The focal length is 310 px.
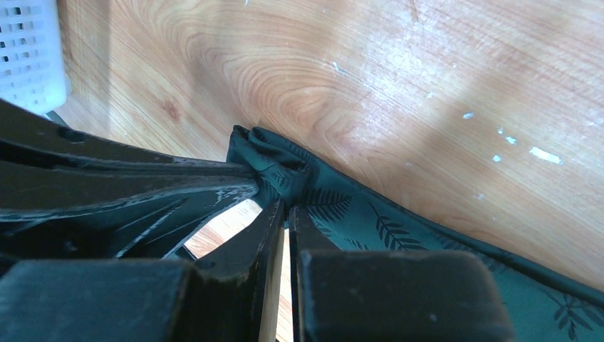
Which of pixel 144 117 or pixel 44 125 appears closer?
pixel 44 125

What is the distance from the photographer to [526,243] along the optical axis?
0.110 metres

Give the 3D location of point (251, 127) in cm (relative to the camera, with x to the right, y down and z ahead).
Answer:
(-2.6, -2.3, 16.7)

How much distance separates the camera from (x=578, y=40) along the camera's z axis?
0.278 feet

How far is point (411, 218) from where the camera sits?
0.420 feet

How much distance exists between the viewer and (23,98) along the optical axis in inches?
9.36

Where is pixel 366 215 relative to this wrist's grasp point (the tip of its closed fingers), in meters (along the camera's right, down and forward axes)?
(0.036, 0.003, -0.013)

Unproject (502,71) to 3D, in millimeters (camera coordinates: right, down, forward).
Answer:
(65, -31, 97)

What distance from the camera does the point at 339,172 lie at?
0.474 feet

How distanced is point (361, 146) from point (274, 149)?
4.5 cm

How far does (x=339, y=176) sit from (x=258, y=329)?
3.25 inches

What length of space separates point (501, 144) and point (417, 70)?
0.039 m

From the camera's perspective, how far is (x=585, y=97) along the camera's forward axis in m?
0.088

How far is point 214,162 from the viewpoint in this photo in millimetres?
148

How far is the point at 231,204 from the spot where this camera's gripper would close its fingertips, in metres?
0.030

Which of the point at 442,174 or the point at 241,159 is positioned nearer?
the point at 442,174

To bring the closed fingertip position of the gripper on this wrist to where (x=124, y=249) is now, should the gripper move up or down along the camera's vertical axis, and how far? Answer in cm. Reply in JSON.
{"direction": "down", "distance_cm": 1.8}

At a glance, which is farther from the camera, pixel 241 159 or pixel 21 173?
pixel 241 159

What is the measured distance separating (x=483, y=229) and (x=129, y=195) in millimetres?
136

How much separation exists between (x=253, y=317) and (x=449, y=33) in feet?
0.341

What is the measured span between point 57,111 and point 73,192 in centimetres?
28.4

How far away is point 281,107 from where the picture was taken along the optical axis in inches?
5.95

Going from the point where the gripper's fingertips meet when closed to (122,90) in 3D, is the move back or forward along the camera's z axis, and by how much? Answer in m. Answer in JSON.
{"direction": "forward", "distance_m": 0.080}

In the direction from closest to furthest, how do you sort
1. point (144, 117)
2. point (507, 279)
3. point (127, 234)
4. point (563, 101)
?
point (563, 101) < point (507, 279) < point (127, 234) < point (144, 117)

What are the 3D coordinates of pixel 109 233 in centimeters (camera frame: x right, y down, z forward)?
(-8.2, 2.8, 13.1)

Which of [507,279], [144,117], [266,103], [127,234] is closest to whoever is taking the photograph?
[507,279]

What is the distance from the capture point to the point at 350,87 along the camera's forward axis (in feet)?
0.418
